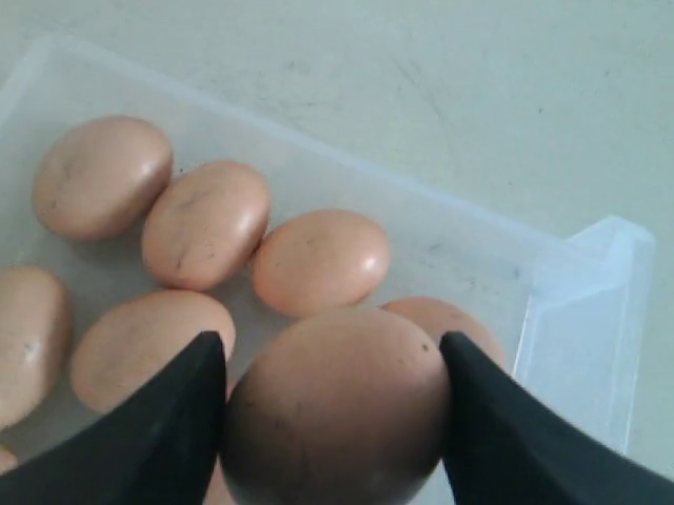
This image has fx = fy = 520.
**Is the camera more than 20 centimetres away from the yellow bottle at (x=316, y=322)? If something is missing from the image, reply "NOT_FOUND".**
NOT_FOUND

**Say whether the spot at (x=547, y=283) sits closer to the lens than the spot at (x=143, y=452) does.**
no

**Give me the range from the camera to the spot at (x=98, y=430).**
7.7 centimetres

**Depth of the held egg at (x=337, y=431) from the viewer? If something is missing from the image, reply "NOT_FOUND".**
8.9 centimetres

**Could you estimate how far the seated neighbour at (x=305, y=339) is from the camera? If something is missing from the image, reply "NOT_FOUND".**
NOT_FOUND

